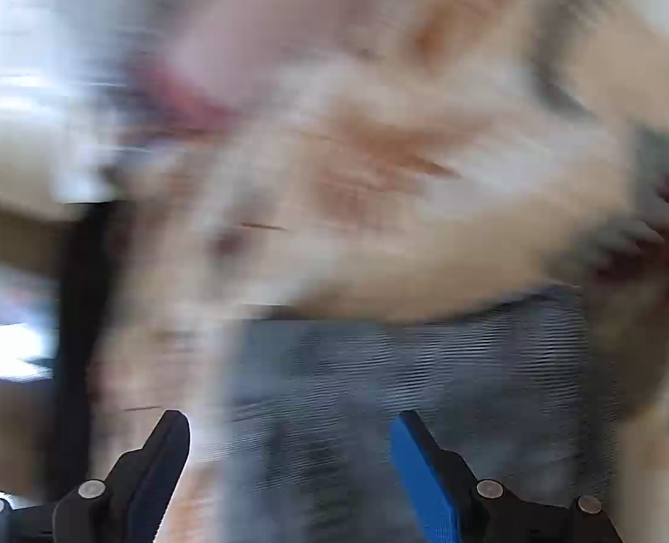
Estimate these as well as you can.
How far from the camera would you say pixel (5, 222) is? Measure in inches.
35.5

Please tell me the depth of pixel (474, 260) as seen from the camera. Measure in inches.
7.0

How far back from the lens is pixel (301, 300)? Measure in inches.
10.1

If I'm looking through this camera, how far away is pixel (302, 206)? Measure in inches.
11.4

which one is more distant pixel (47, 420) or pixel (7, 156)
pixel (7, 156)

